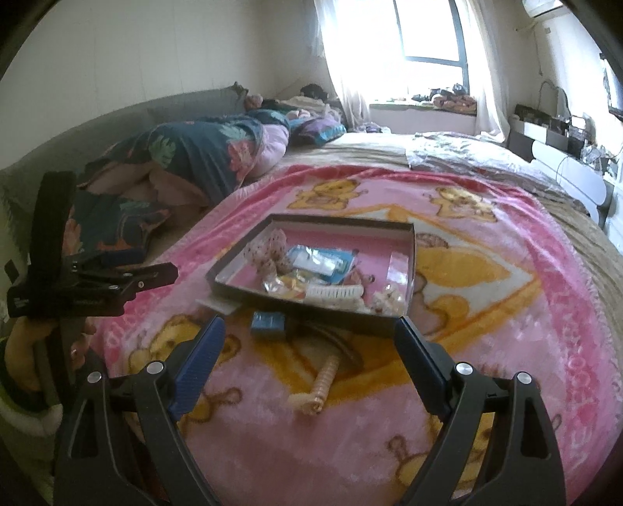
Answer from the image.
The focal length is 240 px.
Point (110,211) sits 0.526 m from the camera.
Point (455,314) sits 0.274 m from the camera.
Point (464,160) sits 0.812 m from the camera.
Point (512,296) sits 0.266 m from the camera.
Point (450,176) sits 0.645 m from the camera.
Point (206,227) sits 0.600 m from the camera.
